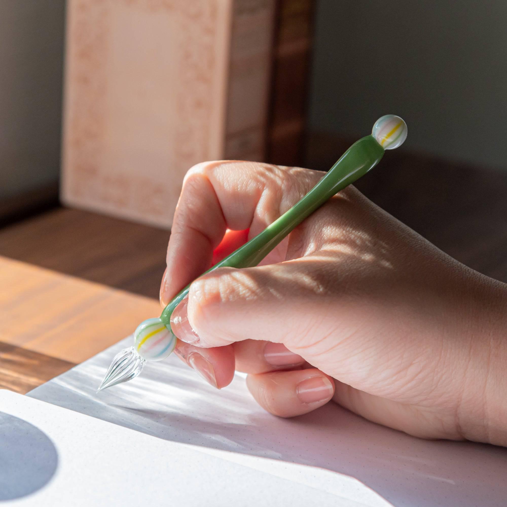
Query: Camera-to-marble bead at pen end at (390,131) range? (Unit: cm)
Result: 30.4 cm
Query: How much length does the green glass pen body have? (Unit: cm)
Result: 9.0 cm
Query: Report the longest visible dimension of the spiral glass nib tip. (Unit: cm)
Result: 1.9 cm
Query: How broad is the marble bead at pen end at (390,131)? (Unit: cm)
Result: 1.1 cm
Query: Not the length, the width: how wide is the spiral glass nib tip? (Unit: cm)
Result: 0.9 cm
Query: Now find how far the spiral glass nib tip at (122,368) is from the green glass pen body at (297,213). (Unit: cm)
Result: 7.8 cm
